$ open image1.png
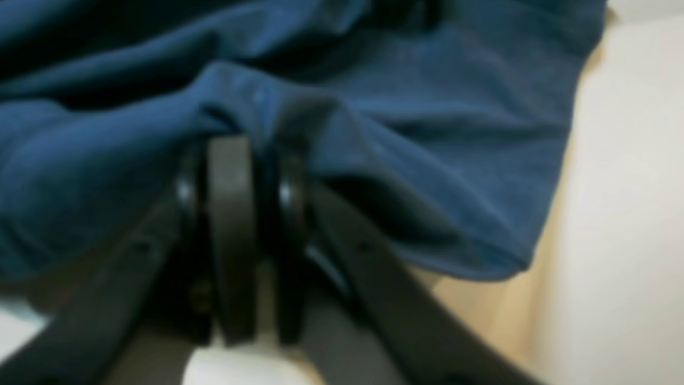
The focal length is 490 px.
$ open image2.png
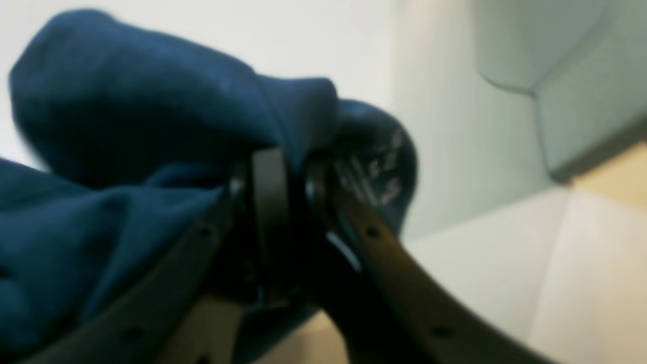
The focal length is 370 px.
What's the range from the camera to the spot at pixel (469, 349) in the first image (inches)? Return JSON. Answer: {"answer_in": 2.5}
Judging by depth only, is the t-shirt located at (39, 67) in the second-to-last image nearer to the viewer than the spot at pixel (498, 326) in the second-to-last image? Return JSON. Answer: {"answer": true}
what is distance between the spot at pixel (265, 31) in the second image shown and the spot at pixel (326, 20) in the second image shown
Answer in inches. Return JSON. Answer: {"answer_in": 2.7}
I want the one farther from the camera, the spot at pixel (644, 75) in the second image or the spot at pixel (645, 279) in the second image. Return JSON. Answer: {"answer": "spot at pixel (645, 279) in the second image"}
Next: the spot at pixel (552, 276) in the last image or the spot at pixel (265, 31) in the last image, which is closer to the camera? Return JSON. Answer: {"answer": "spot at pixel (552, 276) in the last image"}
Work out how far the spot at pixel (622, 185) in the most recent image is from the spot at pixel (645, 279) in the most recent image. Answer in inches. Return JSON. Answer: {"answer_in": 3.7}
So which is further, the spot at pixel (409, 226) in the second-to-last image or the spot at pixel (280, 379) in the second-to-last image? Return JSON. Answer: {"answer": "spot at pixel (280, 379) in the second-to-last image"}
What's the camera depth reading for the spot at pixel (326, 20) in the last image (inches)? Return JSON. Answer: {"answer_in": 16.0}
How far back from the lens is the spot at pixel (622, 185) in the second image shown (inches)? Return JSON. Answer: {"answer_in": 15.1}
